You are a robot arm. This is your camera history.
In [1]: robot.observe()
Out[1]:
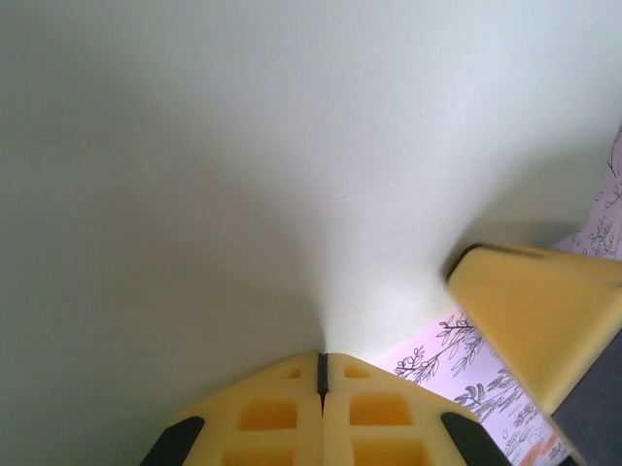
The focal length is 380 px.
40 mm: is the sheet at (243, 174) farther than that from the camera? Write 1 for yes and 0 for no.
1

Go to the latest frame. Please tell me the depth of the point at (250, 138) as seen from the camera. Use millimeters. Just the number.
64

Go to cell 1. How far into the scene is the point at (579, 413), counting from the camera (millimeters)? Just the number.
87

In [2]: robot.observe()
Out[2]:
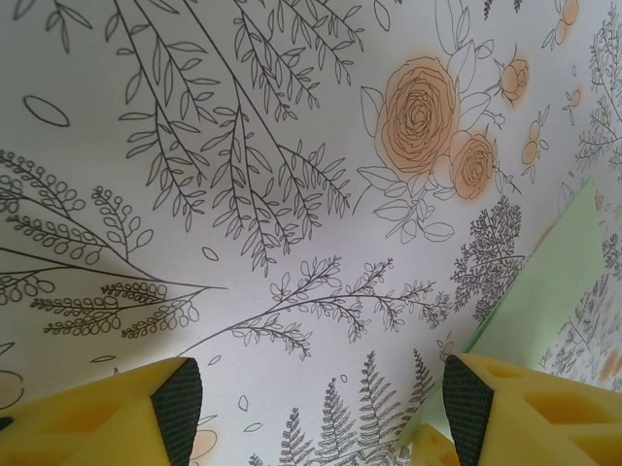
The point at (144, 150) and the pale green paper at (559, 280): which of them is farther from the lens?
pale green paper at (559, 280)

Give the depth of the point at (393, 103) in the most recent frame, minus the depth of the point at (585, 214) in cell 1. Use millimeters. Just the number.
-40

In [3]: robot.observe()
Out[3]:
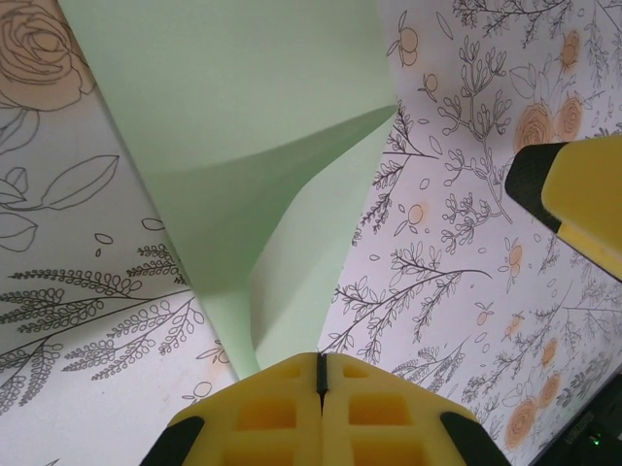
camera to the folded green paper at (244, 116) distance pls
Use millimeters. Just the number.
115

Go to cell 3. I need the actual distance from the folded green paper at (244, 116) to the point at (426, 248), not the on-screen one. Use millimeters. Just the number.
103

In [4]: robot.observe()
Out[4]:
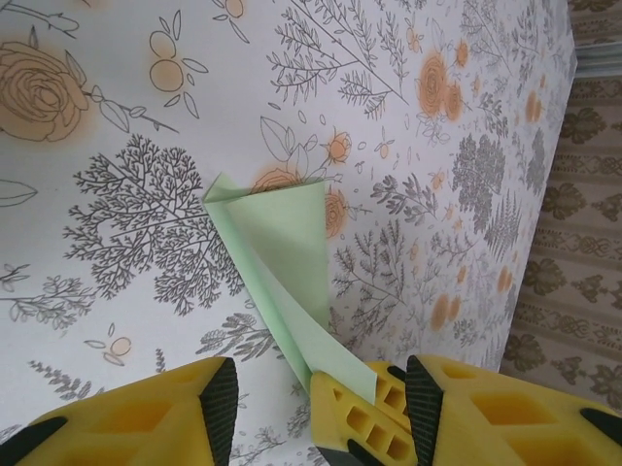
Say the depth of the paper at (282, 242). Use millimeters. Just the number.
193

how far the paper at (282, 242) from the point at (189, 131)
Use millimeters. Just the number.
72

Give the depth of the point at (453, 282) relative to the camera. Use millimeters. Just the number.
396

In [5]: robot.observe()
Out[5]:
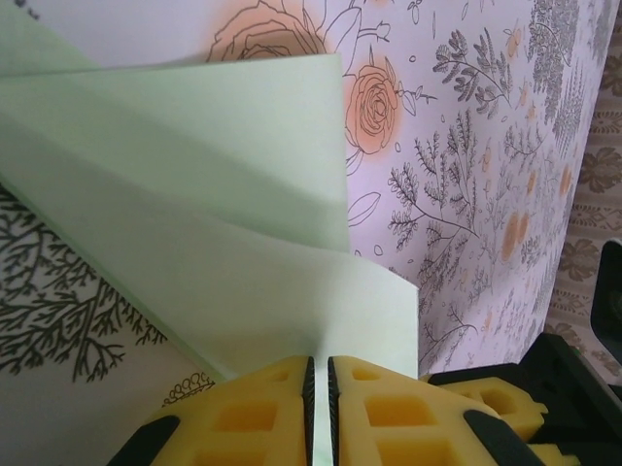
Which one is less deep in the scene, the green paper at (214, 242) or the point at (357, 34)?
green paper at (214, 242)

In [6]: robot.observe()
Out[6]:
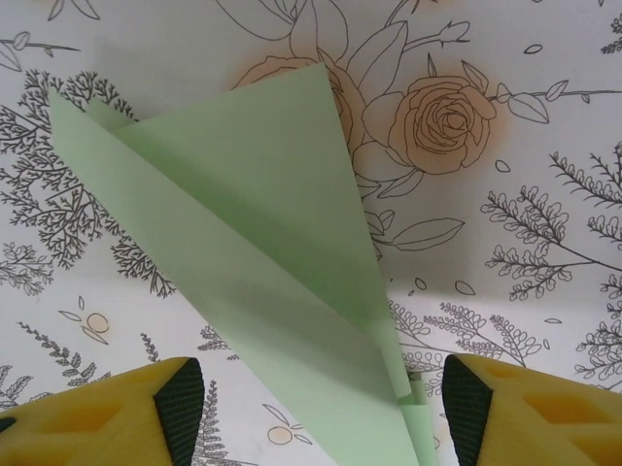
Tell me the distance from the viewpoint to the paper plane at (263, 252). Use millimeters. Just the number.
109

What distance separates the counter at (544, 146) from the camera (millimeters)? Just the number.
101

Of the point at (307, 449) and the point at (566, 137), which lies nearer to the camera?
point at (566, 137)

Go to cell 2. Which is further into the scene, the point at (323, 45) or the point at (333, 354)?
point at (333, 354)

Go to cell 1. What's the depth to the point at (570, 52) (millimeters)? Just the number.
110

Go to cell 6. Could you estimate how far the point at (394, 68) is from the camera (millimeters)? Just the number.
99

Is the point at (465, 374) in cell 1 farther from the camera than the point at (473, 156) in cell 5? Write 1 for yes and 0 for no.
0

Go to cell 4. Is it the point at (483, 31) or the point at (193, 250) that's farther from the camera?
point at (483, 31)

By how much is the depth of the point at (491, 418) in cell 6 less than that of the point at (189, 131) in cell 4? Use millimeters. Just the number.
78

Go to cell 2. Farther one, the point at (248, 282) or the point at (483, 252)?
point at (483, 252)

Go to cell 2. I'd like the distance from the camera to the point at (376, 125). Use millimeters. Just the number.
121

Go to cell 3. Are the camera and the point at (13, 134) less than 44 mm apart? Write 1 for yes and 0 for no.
0

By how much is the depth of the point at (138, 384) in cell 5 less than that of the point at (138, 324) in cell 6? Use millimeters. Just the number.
51

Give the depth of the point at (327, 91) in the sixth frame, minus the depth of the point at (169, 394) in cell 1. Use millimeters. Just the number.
22

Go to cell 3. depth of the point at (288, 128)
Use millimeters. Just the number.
123

